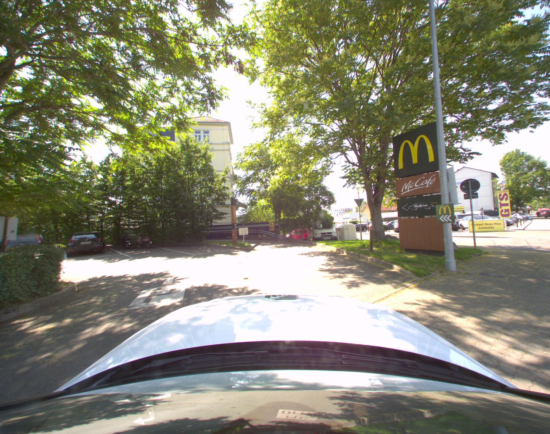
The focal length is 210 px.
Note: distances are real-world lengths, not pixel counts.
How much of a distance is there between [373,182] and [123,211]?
17913 mm

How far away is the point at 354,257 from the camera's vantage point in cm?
790

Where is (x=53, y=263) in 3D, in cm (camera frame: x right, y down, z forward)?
(-504, 106, 461)

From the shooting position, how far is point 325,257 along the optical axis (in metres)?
8.41

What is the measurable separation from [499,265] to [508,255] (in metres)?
2.37

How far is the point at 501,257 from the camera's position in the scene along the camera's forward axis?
707 centimetres

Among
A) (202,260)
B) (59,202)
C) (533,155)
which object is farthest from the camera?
(533,155)

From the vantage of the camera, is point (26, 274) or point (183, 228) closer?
point (26, 274)

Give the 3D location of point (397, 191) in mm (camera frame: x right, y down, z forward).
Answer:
(4441, -918, 7703)

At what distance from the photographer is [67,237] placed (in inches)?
646

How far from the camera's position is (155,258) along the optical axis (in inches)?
427

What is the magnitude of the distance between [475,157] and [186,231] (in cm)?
1835

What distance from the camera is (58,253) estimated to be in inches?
188

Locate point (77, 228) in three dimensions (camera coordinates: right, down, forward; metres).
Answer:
(-16.18, 1.04, 16.56)

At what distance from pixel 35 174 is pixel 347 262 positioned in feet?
30.5

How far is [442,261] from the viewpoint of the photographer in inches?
233

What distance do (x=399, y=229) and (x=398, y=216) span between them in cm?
51

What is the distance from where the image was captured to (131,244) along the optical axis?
49.3 ft

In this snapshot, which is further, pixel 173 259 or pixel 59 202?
pixel 173 259

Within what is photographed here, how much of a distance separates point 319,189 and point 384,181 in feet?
27.0

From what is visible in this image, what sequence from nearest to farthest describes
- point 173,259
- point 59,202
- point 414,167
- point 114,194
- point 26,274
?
1. point 26,274
2. point 59,202
3. point 414,167
4. point 173,259
5. point 114,194

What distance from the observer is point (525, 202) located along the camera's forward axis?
5535 cm

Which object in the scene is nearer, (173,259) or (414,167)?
(414,167)
